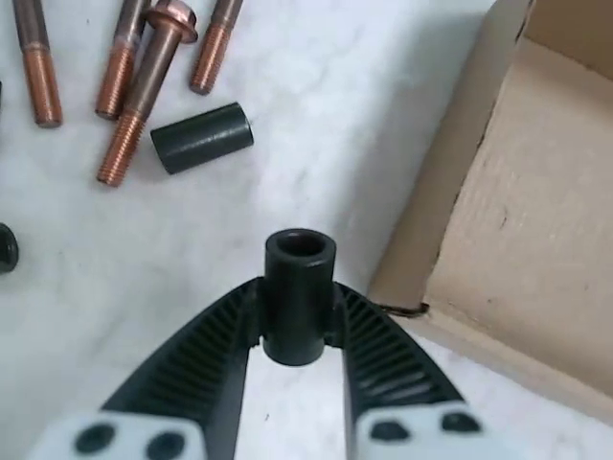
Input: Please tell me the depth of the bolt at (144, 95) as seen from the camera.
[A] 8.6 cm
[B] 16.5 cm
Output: [B] 16.5 cm
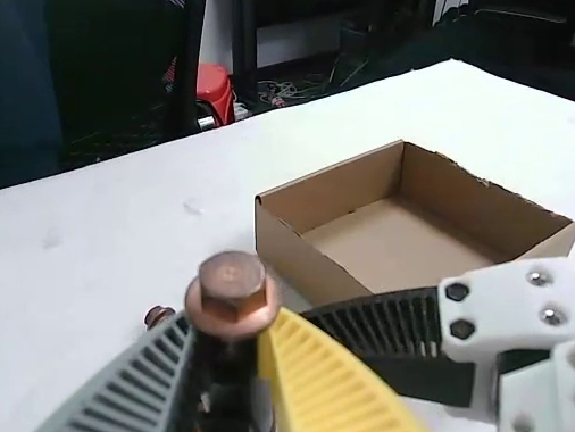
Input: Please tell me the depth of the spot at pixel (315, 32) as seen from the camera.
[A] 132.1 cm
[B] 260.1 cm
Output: [B] 260.1 cm
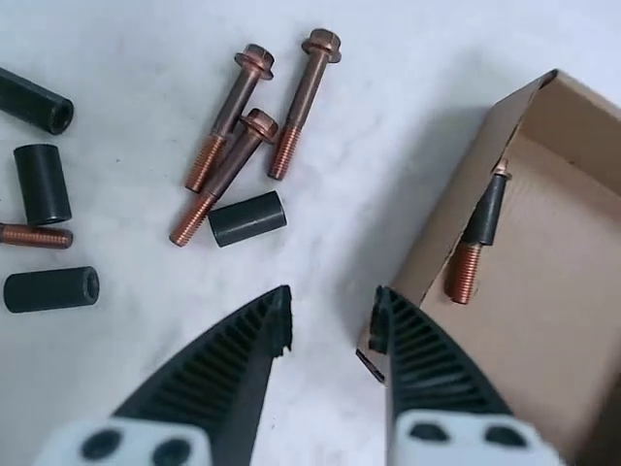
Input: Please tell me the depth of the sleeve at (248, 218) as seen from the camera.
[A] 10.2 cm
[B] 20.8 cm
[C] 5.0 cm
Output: [B] 20.8 cm
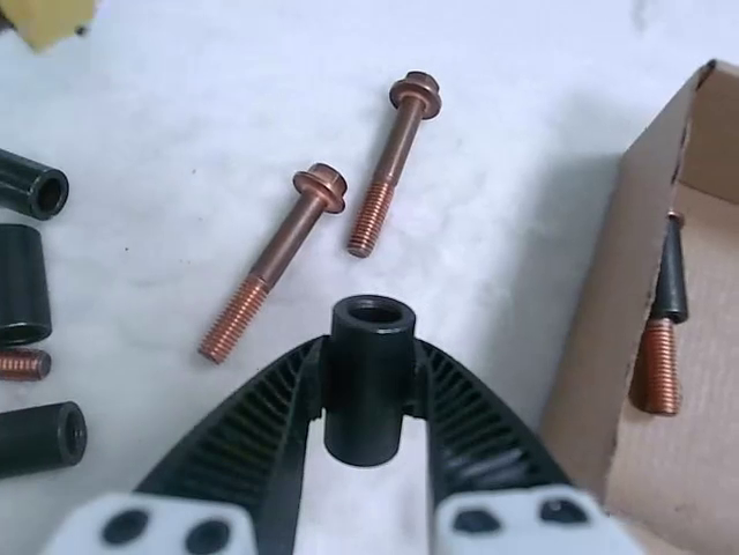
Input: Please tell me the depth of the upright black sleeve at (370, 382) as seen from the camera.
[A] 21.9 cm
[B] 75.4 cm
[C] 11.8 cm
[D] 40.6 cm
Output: [C] 11.8 cm
